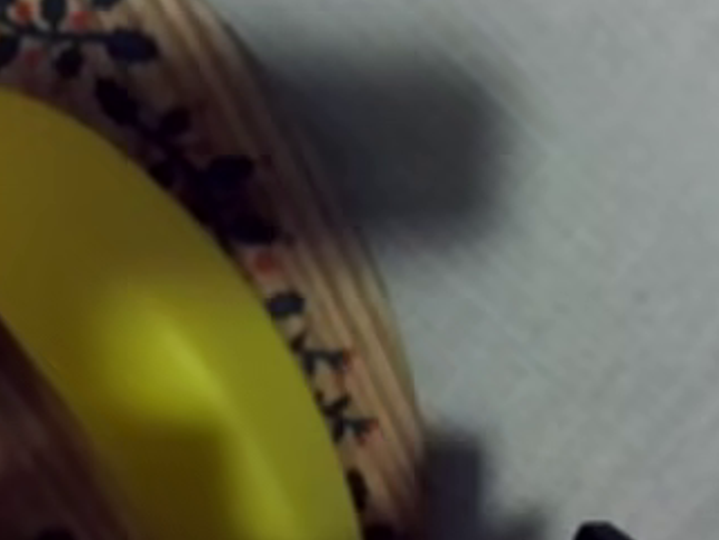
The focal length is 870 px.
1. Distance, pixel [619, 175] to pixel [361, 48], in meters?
Around 0.063 m, point to point.
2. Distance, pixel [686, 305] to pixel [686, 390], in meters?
Around 0.021 m, point to point.
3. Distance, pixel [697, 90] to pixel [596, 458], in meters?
Around 0.087 m, point to point.
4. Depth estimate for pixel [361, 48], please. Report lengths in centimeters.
It's about 16.3 cm away.
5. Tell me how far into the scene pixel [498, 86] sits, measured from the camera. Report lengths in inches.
Estimated at 6.7 in.
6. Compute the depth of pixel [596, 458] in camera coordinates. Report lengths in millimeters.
Estimated at 191 mm.
